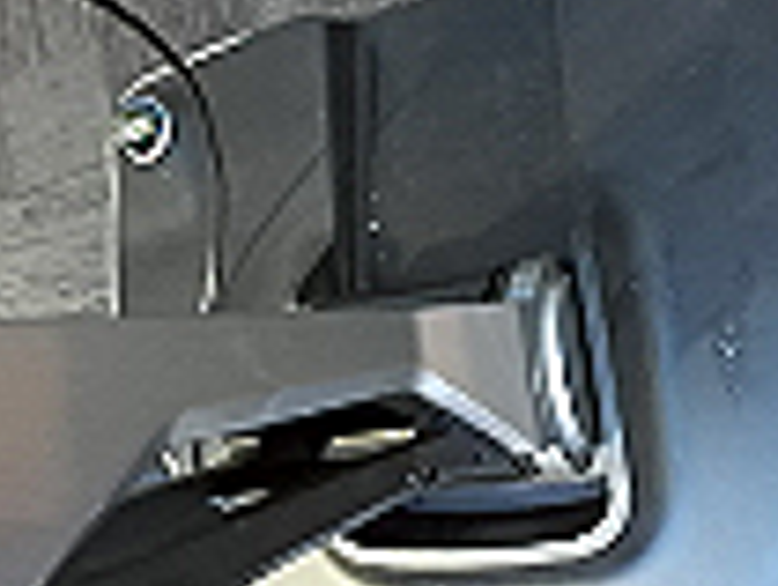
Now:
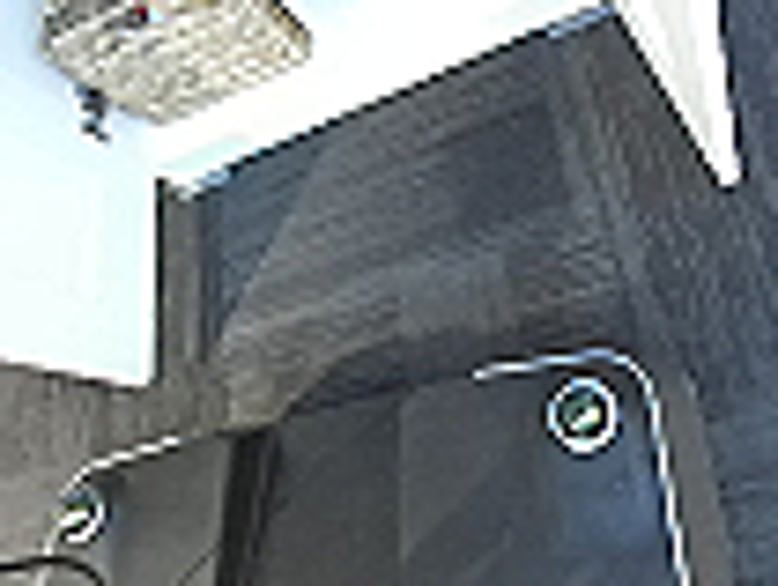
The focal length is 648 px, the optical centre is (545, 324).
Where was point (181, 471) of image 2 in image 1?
[254, 69]
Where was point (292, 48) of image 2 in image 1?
out of view
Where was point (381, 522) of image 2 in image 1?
[534, 98]
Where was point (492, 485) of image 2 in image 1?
[700, 12]
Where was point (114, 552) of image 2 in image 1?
[197, 168]
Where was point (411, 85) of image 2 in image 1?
out of view
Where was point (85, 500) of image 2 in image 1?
[147, 111]
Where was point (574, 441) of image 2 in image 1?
out of view
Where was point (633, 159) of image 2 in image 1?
out of view
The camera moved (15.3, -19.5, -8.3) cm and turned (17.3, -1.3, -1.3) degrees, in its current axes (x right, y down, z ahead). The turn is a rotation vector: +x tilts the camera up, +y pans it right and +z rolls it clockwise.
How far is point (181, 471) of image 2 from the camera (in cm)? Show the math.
In image 1: (254, 69)
Lens distortion: small
With the camera's turn undone = (254, 69) rotated by (-17.3, 1.3, 1.3) degrees = (294, 272)
Parallax in y = 272 − 471 = -199 px
Pixels from centre = 272 − 324 = -52 px
Depth = (focal length × move down − pixels from centre × move ahead) ÷ parallax = (648 × (-19.5) − (-52) × (-8.3)) ÷ (-199) = (-12636 − 431.6) ÷ (-199) = -13067.6 ÷ (-199) = 65.7 cm
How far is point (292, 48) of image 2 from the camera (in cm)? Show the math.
In image 1: out of view, so can't triangulate
Depth by eye ≈ 95.9 cm
